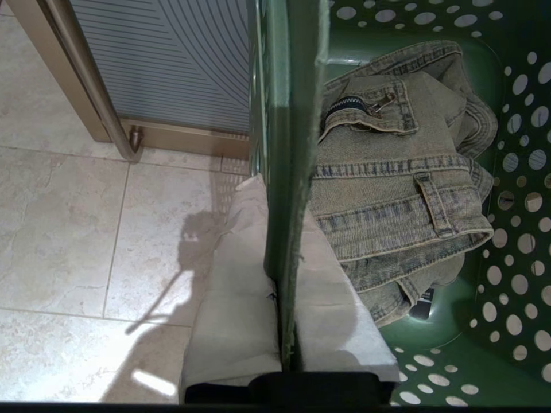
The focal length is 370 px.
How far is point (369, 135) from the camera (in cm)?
32.0
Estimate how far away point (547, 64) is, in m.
0.31
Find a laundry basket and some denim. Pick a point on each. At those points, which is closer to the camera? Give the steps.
Laundry basket: at (502, 349), depth ≈ 33.8 cm
Denim: at (400, 190), depth ≈ 30.7 cm
Compare the depths: 30.7 < 33.8
Closer to the camera: denim
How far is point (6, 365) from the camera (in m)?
0.71
